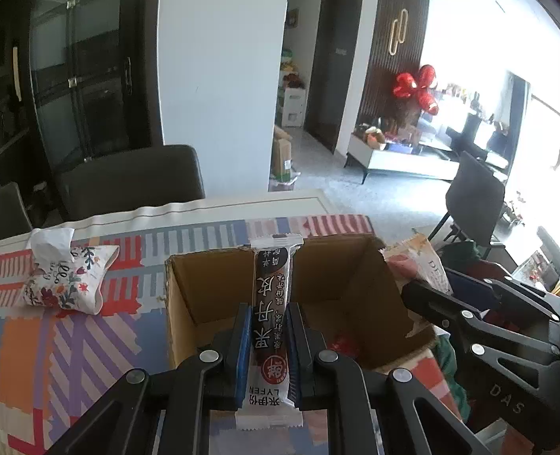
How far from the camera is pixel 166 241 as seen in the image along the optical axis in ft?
1.371

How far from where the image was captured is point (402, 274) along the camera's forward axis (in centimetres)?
13.1

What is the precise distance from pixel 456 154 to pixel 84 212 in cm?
381.6

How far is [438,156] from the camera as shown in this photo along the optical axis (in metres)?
2.349

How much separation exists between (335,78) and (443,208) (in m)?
1.905

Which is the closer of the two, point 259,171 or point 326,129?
point 259,171

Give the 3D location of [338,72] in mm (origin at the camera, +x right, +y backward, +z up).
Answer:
(693, -2365, 1812)

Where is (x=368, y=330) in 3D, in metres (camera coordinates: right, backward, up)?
(0.120, -0.288, -0.134)

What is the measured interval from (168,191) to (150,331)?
13.94 inches

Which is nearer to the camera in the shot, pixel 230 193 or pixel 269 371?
pixel 269 371

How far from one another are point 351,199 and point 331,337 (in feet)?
5.959

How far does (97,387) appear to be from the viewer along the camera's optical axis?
203 mm

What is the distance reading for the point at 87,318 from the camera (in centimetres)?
27.7

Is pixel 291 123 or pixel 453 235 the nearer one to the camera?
pixel 453 235

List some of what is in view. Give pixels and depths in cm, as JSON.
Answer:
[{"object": "open cardboard box", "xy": [383, 296], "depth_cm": 26.2}, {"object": "dark fruit-leather bar", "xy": [271, 319], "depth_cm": 11.1}, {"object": "cheese ball packet", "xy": [422, 263], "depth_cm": 13.4}, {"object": "patterned tablecloth", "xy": [72, 359], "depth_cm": 21.9}]

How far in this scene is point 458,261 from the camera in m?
0.445

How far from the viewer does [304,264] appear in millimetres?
270

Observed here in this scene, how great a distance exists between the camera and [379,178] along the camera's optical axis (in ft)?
7.863
